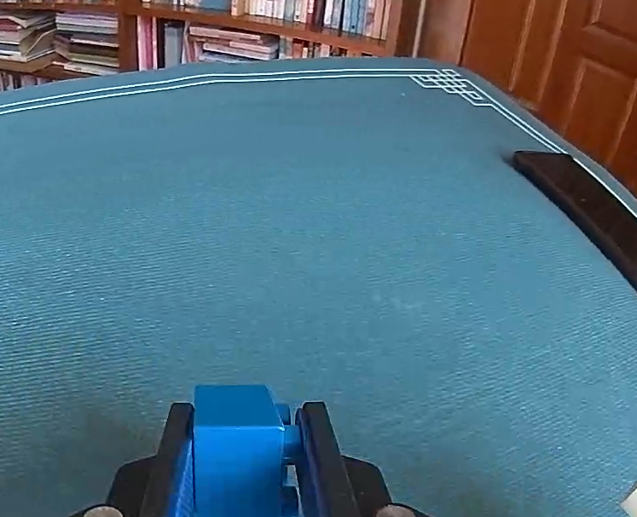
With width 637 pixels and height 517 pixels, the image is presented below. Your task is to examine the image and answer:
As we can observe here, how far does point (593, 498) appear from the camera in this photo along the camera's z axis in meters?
0.183

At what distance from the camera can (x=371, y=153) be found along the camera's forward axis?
367 millimetres

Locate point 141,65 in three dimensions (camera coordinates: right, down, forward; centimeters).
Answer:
(-52.9, -60.6, 147.3)

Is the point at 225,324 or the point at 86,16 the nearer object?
the point at 225,324

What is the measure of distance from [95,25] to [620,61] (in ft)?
4.950

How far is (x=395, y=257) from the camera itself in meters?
0.280

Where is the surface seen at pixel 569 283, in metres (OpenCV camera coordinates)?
(0.151, 0.013, 0.288)

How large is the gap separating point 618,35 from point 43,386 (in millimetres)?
1397

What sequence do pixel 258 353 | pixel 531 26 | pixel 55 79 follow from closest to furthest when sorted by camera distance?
pixel 258 353
pixel 531 26
pixel 55 79

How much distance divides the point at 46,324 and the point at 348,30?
1.205 meters

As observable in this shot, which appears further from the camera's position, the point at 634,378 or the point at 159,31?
the point at 159,31

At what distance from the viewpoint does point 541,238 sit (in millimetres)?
320

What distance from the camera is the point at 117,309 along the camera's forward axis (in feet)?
0.721

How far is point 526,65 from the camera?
1226 millimetres

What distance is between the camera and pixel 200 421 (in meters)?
0.106

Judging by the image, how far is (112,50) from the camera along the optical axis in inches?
57.03

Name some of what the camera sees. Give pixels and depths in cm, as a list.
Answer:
- teal-covered table (81, 272): 23.3 cm
- blue toy brick (239, 480): 10.3 cm

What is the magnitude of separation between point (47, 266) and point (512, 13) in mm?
1294
